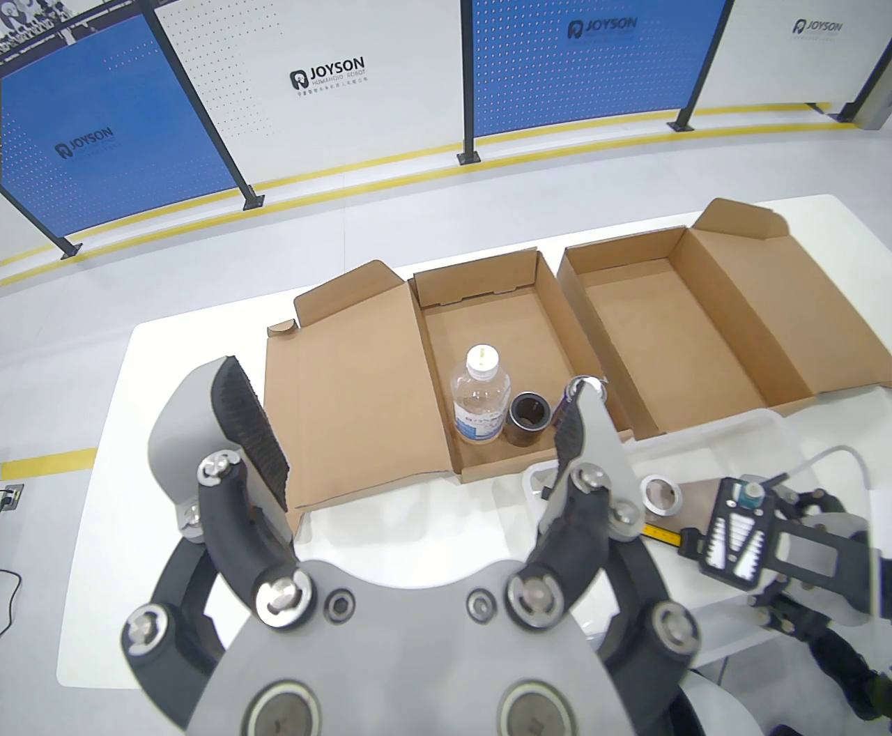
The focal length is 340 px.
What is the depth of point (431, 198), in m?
2.035
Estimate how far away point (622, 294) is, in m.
0.549
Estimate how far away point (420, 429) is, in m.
0.417
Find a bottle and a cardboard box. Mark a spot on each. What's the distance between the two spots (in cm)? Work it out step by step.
Bottle: pixel (481, 384), depth ≈ 33.3 cm
Cardboard box: pixel (357, 394), depth ≈ 47.5 cm
Offset across the image ≈ 15.2 cm
Depth offset = 47.5 - 33.3 = 14.2 cm
Total distance = sqrt(offset across the image^2 + depth offset^2) = sqrt(15.2^2 + 14.2^2) = 20.8 cm
